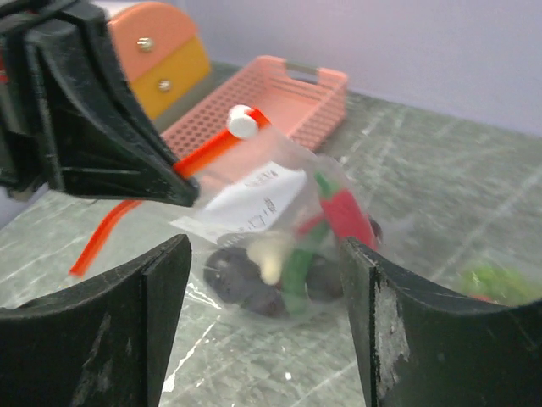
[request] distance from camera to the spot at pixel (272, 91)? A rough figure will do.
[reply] around 27 in
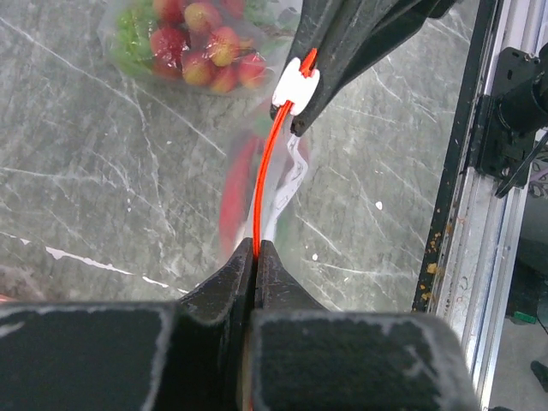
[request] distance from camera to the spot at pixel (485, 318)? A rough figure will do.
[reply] around 16 in
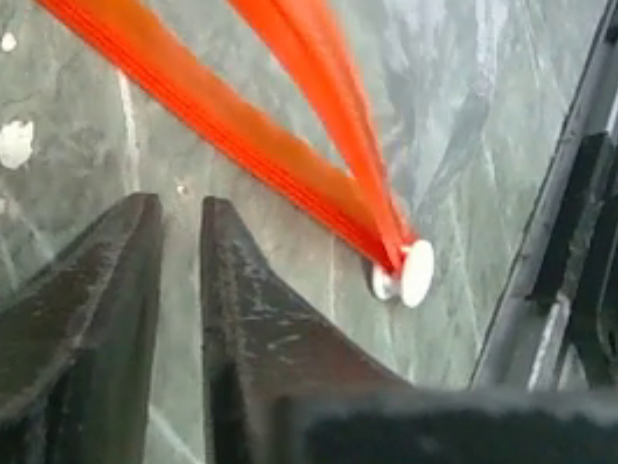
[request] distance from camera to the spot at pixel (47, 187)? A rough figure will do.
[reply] around 5 in
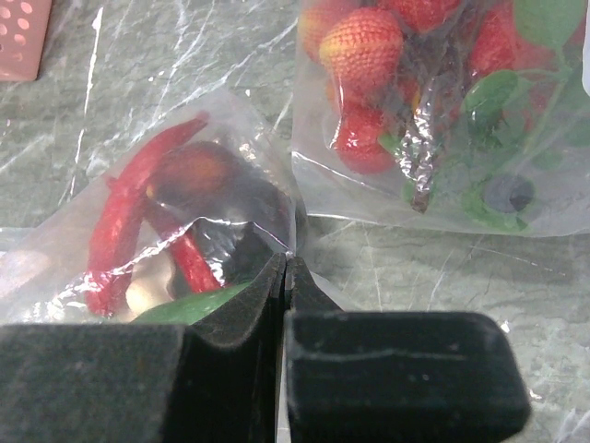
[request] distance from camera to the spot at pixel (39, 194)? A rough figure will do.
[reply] around 13 in
